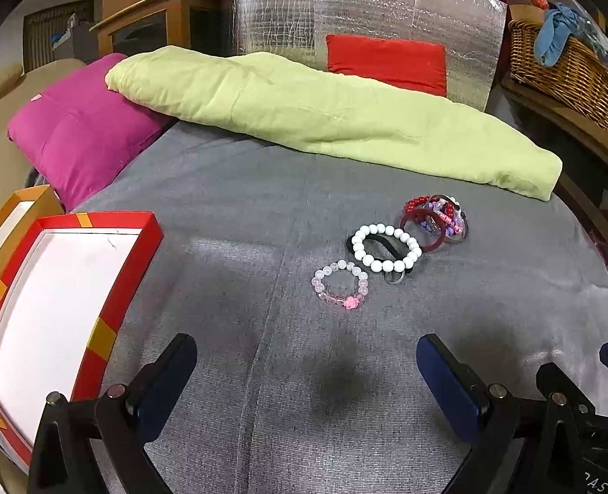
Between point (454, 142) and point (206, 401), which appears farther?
point (454, 142)

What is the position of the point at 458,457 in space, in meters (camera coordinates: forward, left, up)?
(0.105, -0.104, -0.138)

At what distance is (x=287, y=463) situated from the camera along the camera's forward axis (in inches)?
4.45

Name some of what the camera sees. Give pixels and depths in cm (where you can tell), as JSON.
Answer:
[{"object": "red cushion", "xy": [385, 63], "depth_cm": 65.7}, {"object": "round metal dish", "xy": [448, 221], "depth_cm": 25.0}, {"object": "pink bead bracelet", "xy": [341, 287]}, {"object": "white bead bracelet", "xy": [385, 247]}, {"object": "dark red bangle", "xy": [424, 230]}, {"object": "magenta pillow", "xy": [82, 137]}]

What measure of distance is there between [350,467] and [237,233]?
0.22 m

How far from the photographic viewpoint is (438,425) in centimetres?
12.5

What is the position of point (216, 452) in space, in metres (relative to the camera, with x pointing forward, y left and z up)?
(0.114, 0.054, -0.124)

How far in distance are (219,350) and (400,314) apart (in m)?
0.14

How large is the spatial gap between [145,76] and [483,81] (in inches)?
40.17

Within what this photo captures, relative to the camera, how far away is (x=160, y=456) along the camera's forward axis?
0.344 ft

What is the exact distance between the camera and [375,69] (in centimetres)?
67.5

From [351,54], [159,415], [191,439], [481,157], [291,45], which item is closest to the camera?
[159,415]

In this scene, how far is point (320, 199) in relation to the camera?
294mm

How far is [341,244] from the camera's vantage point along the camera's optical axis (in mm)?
244

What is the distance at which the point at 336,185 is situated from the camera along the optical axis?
31.9 centimetres

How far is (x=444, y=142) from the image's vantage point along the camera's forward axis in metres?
0.36

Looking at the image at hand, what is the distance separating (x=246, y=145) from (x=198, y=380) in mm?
352

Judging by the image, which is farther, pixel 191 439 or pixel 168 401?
pixel 191 439
